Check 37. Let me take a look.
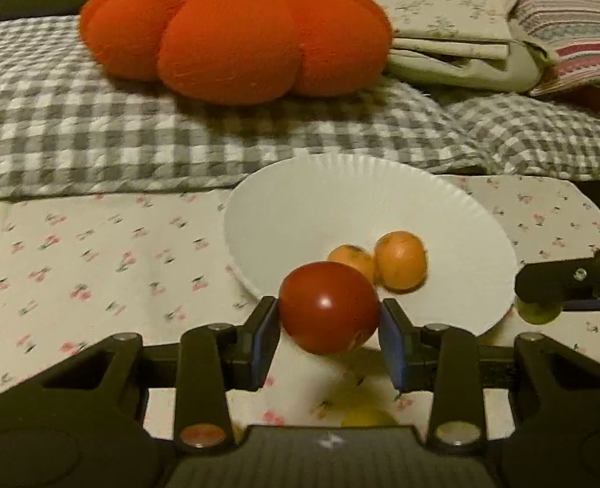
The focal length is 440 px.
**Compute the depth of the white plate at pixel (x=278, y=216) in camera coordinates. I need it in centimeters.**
33.0 cm.

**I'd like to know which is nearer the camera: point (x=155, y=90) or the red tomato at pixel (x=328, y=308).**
The red tomato at pixel (x=328, y=308).

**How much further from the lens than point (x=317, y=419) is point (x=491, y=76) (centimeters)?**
32.1 cm.

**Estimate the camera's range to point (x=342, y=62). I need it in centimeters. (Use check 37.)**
38.2 cm.

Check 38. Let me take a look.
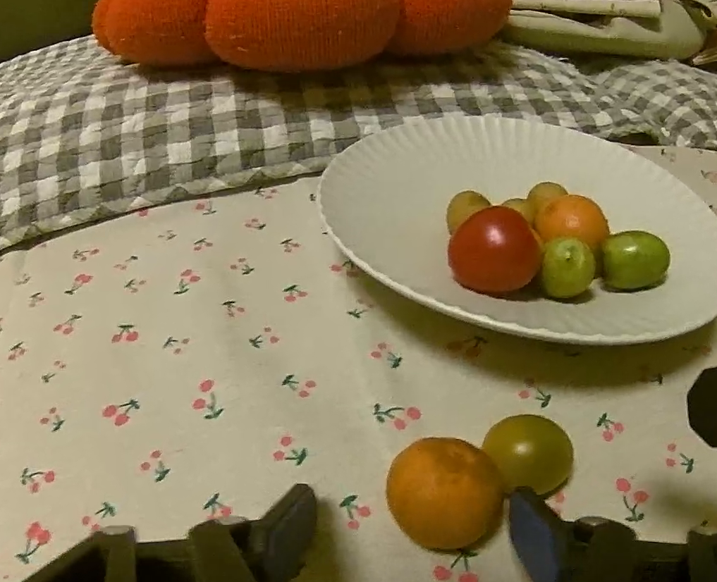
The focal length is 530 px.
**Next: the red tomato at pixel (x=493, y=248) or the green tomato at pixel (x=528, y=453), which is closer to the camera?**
The green tomato.

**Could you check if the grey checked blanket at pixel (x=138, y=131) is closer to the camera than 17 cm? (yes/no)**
No.

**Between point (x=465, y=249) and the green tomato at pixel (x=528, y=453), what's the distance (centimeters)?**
8.9 cm.

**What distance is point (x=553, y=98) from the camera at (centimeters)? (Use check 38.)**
38.4 cm.

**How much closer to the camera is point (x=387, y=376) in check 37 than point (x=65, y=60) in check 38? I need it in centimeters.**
29.2 cm.

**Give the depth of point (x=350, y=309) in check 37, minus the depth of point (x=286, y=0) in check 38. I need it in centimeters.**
-15.2 cm.

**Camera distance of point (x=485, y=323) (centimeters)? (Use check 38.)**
17.6 cm.

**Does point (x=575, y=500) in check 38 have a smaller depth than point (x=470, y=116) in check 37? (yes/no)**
Yes.

